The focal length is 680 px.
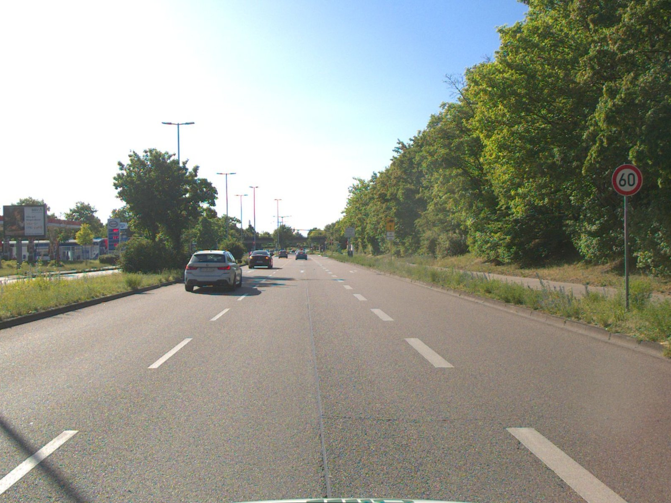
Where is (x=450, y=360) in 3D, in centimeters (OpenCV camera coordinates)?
(163, 146, 960)

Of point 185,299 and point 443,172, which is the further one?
point 443,172

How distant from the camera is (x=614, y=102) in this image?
55.9 ft

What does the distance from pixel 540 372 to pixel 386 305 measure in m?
10.6

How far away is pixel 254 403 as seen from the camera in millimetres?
6866

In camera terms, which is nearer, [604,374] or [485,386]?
[485,386]

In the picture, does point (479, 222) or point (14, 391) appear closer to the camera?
point (14, 391)

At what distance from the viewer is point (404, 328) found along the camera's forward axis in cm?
1341

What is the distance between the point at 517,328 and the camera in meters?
13.4

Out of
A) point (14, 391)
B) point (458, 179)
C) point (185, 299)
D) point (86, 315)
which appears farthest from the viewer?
point (458, 179)

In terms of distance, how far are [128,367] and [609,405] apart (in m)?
5.81

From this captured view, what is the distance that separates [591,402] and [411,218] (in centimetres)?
5851

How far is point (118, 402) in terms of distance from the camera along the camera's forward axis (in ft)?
22.4

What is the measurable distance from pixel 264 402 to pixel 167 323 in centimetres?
787

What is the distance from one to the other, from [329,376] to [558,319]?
7.49 metres

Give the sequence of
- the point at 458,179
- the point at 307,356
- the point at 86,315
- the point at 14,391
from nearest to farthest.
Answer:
the point at 14,391 < the point at 307,356 < the point at 86,315 < the point at 458,179

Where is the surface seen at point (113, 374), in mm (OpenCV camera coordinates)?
(-2753, 1448, 8340)

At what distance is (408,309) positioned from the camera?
17654 millimetres

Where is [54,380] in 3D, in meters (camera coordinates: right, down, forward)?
(-3.27, 1.44, 7.84)

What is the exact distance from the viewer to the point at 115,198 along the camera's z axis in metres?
36.7

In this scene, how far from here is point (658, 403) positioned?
6.94m

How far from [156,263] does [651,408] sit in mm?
31402

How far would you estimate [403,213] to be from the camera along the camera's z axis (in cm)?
6523
